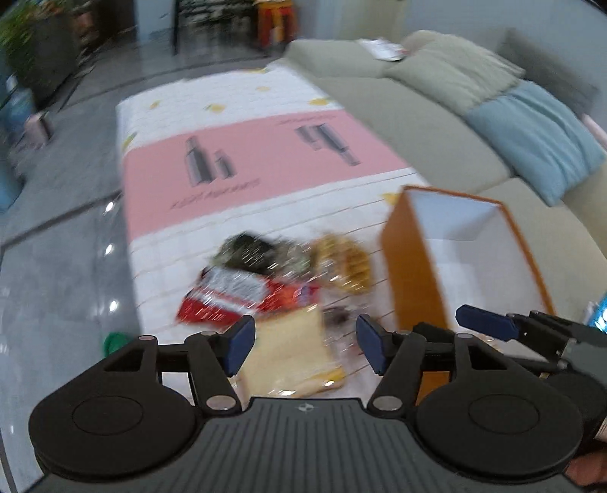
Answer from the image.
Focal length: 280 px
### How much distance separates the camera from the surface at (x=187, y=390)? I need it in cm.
29.0 cm.

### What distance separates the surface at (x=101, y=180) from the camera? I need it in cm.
104.4 cm.

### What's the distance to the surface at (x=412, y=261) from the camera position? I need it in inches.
13.4 in.

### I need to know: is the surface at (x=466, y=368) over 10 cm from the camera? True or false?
False.

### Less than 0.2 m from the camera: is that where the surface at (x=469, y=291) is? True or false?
False.

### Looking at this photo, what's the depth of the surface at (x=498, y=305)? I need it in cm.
39.6 cm.

